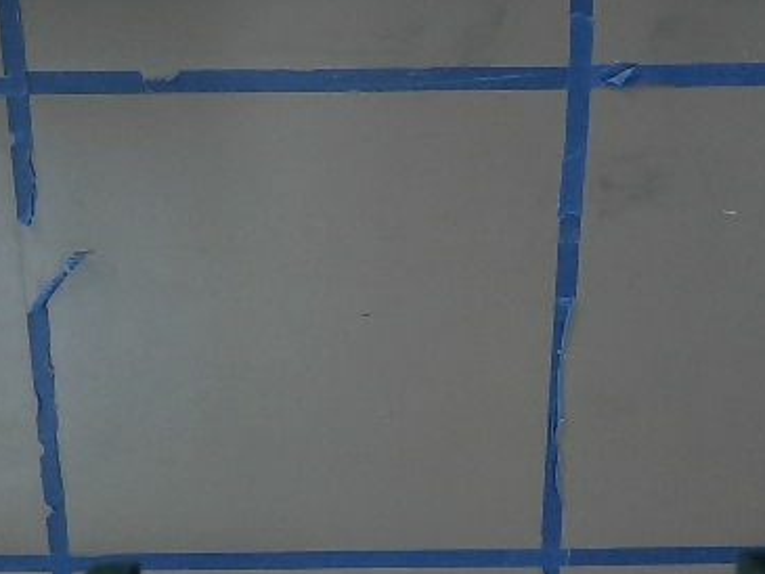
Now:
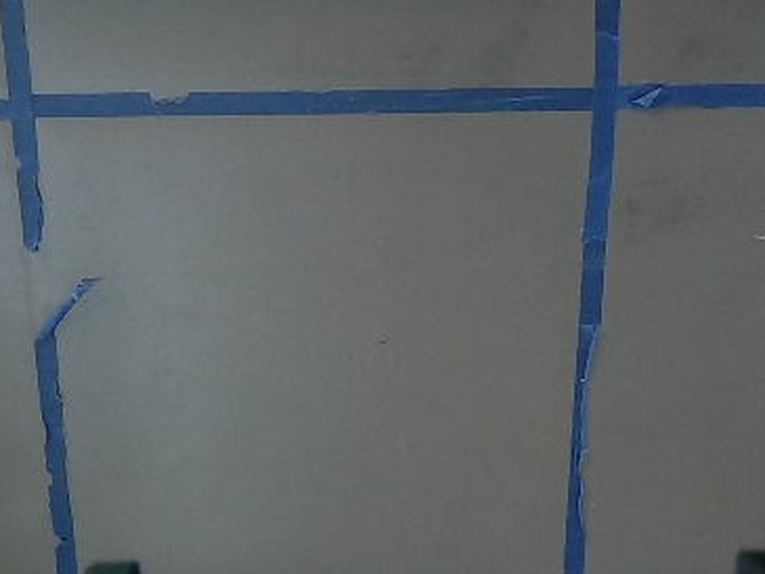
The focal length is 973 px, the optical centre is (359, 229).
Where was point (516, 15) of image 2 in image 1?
out of view
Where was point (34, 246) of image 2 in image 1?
[27, 220]
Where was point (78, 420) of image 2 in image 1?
[70, 391]
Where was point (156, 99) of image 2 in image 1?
[147, 77]
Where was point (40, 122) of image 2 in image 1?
[34, 99]
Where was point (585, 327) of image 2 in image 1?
[562, 300]
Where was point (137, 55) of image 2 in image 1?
[128, 34]
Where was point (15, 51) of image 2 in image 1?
[10, 30]
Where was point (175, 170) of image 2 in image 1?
[164, 146]
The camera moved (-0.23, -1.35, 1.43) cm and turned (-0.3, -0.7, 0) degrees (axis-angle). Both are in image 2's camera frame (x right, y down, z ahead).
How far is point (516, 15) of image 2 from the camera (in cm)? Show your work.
Match in image 1: out of view, so can't triangulate
Depth: about 39.6 cm
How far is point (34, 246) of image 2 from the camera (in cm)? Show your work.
Match in image 1: (27, 220)
Lens distortion: small
Corrected for the turn = (27, 220) rotated by (0.3, 0.7, 0) degrees = (40, 215)
Parallax in y = 215 - 246 = -31 px
Pixels from centre = 215 - 229 = -14 px
Depth = (focal length * move down - pixels from centre * move ahead) / parallax = (973 * (-1.35) - (-14) * 1.43) / (-31) = (-1313.55 - (-20.02)) / (-31) = -1293.53 / (-31) = 41.7 cm
